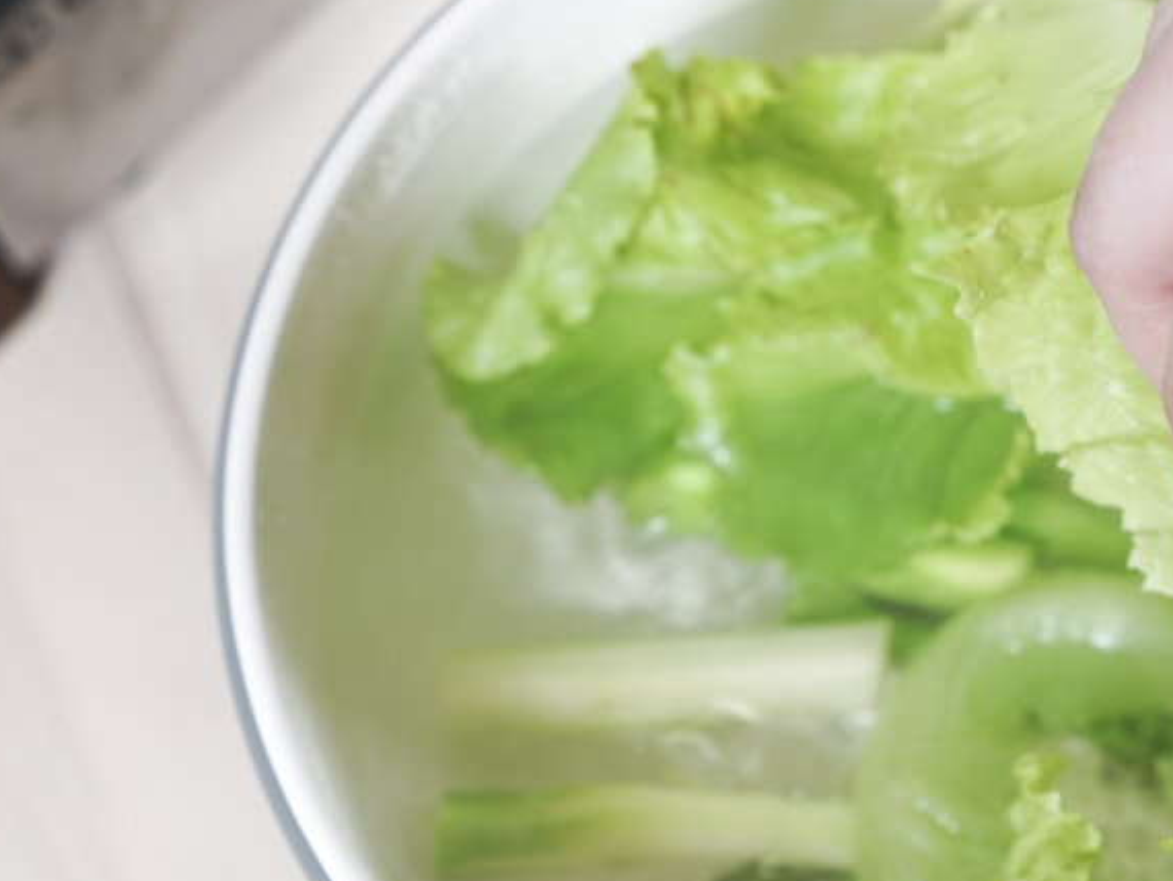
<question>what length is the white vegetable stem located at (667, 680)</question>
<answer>I make the white vegetable stem located at (667, 680) about 69 mm.</answer>
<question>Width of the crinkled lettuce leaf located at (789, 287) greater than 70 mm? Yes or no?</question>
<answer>yes</answer>
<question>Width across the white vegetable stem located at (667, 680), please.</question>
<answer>It's about 13 mm across.</answer>
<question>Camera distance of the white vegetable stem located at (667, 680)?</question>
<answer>The camera is 415 mm from the white vegetable stem located at (667, 680).</answer>
